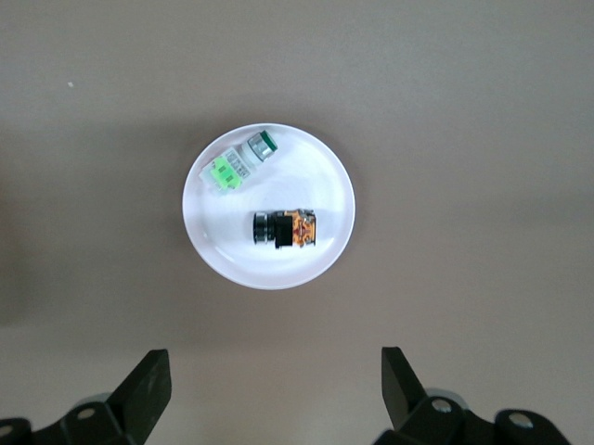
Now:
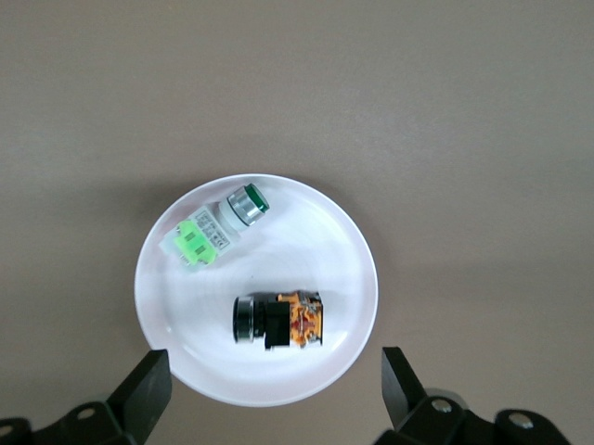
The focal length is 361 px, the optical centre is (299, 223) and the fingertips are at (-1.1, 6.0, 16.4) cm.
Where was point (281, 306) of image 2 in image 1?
[286, 219]
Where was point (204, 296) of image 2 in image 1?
[231, 212]
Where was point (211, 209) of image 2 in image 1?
[236, 149]
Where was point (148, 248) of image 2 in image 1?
[191, 178]
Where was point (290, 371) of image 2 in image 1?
[292, 265]
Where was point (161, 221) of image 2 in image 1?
[200, 158]
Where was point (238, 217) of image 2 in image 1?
[256, 155]
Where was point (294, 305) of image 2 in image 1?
[296, 218]
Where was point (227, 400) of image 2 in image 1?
[248, 285]
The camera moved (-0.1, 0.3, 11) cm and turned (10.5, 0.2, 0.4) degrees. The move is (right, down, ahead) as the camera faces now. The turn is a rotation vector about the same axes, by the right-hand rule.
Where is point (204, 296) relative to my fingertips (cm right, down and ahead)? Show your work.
Same point in image 1: (231, 212)
Lens distortion: small
With the camera's turn undone = (231, 212) rotated by (-10.5, -0.2, -0.4) degrees = (229, 279)
Parallax in x = 229 - 204 = 25 px
Pixels from centre = 229 - 299 = -70 px
Depth = (focal length * move right - pixels from centre * move ahead) / parallax = (361 * (-0.1) - (-70) * 11) / 25 = (-36.1 - (-770)) / 25 = 733.9 / 25 = 29.4 cm
Right of the camera = (x - centre x) * depth / focal length = (204 - 299) * 29.4 / 361 = -7.7 cm
Down from the camera = (y - centre y) * depth / focal length = (296 - 223) * 29.4 / 361 = 5.9 cm
Offset = (right, down, depth) - fingertips = (-7.7, 5.9, 29.4) - (-1.1, 6.0, 16.4) = (-6.6, -0.1, 13.0) cm
Between the fingers? no
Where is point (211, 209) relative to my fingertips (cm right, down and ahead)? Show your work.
Same point in image 1: (236, 149)
Lens distortion: small
With the camera's turn undone = (236, 149) rotated by (-10.5, -0.2, -0.4) degrees = (236, 217)
Parallax in x = 236 - 211 = 25 px
Pixels from centre = 236 - 299 = -63 px
Depth = (focal length * move right - pixels from centre * move ahead) / parallax = (361 * (-0.1) - (-63) * 11) / 25 = (-36.1 - (-693)) / 25 = 656.9 / 25 = 26.3 cm
Right of the camera = (x - centre x) * depth / focal length = (211 - 299) * 26.3 / 361 = -6.4 cm
Down from the camera = (y - centre y) * depth / focal length = (209 - 223) * 26.3 / 361 = -1.0 cm
Offset = (right, down, depth) - fingertips = (-6.4, -1.0, 26.3) - (-1.1, 6.0, 16.4) = (-5.3, -7.0, 9.9) cm
Between the fingers? no
